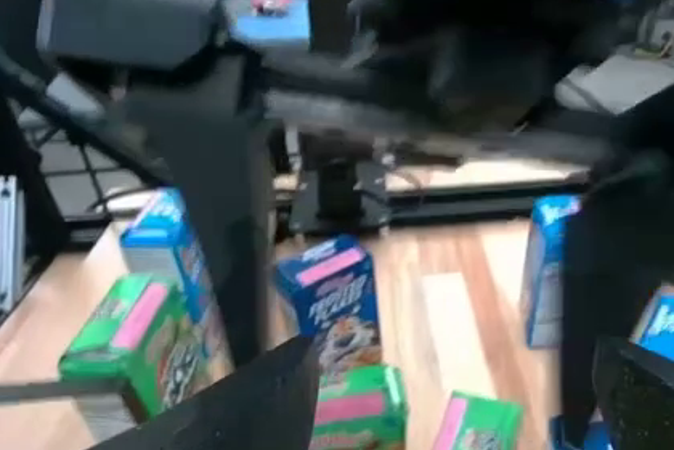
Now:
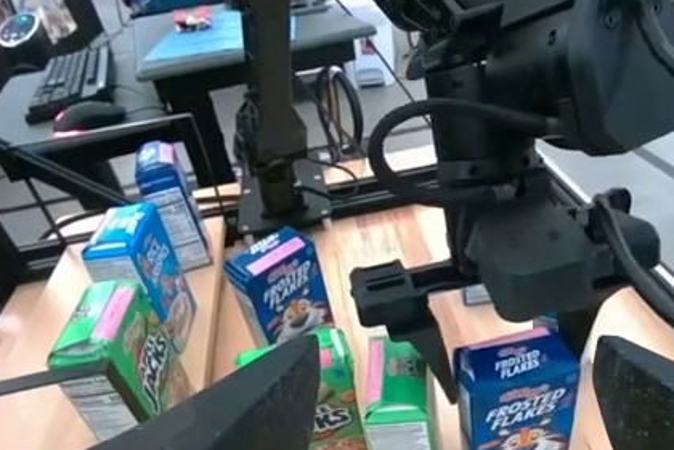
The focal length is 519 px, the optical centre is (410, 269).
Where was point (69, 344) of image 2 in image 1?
[87, 347]
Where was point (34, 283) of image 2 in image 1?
[74, 255]
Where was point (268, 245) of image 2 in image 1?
[323, 253]
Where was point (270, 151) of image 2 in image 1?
[333, 144]
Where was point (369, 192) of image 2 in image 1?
[432, 202]
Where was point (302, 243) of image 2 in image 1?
[359, 255]
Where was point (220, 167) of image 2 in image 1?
[279, 156]
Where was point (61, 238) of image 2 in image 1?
[107, 212]
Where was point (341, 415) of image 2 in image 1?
out of view
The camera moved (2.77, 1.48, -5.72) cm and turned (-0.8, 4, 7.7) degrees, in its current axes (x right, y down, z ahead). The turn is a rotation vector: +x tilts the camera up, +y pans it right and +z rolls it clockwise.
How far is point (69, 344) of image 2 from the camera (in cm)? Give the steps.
Same point in image 1: (87, 347)
Lens distortion: small
Without the rotation = (87, 347) rotated by (0.8, -4, -7.7) degrees = (49, 390)
Parallax in y = 390 − 344 = 46 px
Pixels from centre = 390 − 269 = 121 px
Depth = (focal length × move down − pixels from centre × move ahead) / parallax = (519 × 1.48 − 121 × (-5.72)) / 46 = (768.12 − (-692.12)) / 46 = 1460.24 / 46 = 31.7 cm
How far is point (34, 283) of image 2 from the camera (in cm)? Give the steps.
Same point in image 1: (74, 255)
Lens distortion: small
Without the rotation = (74, 255) rotated by (0.8, -4, -7.7) degrees = (21, 297)
Parallax in y = 297 − 283 = 14 px
Pixels from centre = 297 − 269 = 28 px
Depth = (focal length × move down − pixels from centre × move ahead) / parallax = (519 × 1.48 − 28 × (-5.72)) / 14 = (768.12 − (-160.16)) / 14 = 928.28 / 14 = 66.3 cm
